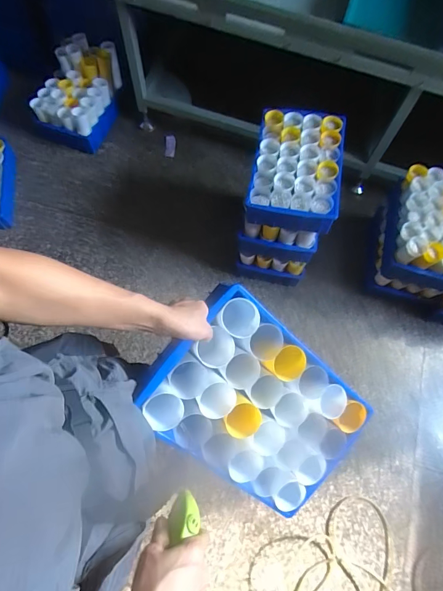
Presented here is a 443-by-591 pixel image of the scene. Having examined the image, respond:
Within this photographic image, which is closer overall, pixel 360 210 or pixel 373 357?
pixel 373 357

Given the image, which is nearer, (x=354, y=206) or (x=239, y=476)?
(x=239, y=476)

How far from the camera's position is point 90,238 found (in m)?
1.465

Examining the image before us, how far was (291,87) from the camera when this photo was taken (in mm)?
1330

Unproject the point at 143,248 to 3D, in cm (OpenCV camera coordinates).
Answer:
(-32.1, -19.3, 146.3)

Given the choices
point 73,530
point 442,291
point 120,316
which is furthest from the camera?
point 442,291

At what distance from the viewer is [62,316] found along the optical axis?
38.3 centimetres

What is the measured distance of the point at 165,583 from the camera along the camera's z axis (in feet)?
0.985

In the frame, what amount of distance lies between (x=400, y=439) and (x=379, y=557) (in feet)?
1.245

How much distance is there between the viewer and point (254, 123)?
5.133 feet

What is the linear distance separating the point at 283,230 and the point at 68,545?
101.2 centimetres

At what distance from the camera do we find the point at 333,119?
1124mm

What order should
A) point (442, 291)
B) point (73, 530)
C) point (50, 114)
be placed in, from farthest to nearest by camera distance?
1. point (50, 114)
2. point (442, 291)
3. point (73, 530)

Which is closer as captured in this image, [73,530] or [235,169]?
[73,530]

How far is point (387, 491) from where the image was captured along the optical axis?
3.728 feet

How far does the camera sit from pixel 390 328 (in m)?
1.352

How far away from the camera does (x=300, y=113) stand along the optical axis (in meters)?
1.134

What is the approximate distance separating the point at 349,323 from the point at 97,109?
1.375m

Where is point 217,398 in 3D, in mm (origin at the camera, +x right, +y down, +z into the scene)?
(-7, 173, 572)

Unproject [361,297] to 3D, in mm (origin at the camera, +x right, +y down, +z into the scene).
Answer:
(575, 12, 1396)

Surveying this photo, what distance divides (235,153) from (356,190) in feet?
1.872

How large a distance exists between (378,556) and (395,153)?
143.8 centimetres

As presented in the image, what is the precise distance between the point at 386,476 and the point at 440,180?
103.3cm
